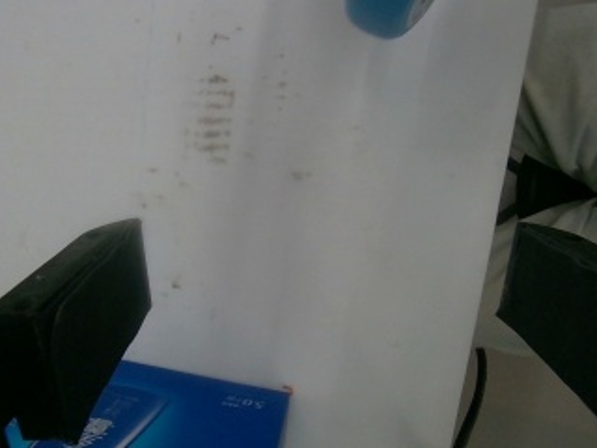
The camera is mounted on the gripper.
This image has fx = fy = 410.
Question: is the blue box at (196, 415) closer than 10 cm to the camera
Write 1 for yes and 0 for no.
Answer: 0

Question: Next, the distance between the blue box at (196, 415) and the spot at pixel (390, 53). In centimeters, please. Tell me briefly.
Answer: Straight line: 32.1 cm.

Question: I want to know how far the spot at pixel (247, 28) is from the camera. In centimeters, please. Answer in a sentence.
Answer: It's 32.7 cm away.

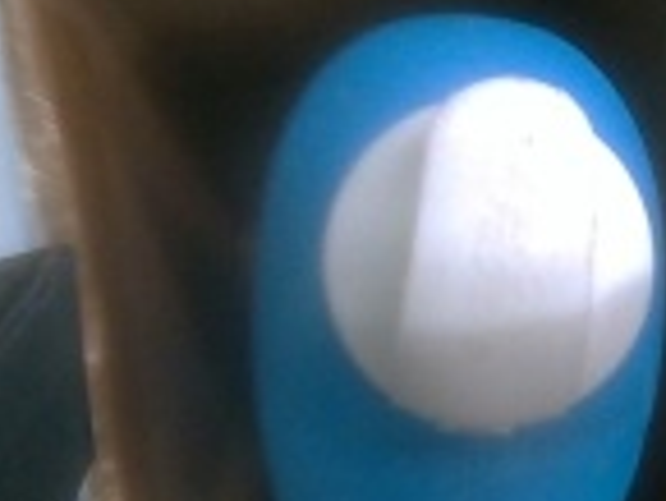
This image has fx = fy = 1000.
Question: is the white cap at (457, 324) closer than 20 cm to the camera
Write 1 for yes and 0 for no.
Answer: 1

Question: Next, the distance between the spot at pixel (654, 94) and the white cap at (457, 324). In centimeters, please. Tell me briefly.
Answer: Straight line: 8.6 cm.

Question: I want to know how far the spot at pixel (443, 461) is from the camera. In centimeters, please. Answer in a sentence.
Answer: It's 11.2 cm away.

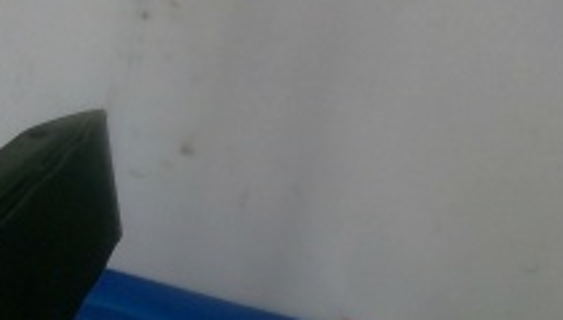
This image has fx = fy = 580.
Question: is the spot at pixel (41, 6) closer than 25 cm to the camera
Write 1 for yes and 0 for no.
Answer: 0

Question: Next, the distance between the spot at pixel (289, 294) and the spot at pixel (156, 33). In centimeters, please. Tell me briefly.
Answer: Straight line: 16.2 cm.

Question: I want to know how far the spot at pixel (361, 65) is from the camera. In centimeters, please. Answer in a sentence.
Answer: It's 29.9 cm away.

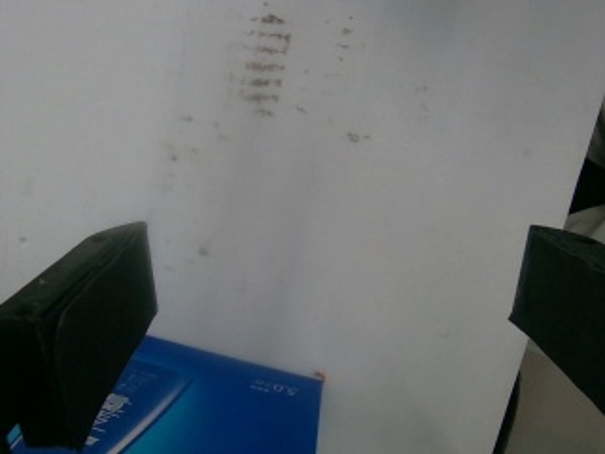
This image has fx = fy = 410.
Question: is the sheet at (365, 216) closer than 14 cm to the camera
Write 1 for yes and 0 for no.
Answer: 0

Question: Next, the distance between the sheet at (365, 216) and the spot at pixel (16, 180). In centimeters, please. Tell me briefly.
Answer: Straight line: 28.4 cm.

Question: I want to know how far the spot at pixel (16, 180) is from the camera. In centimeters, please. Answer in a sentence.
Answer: It's 32.8 cm away.

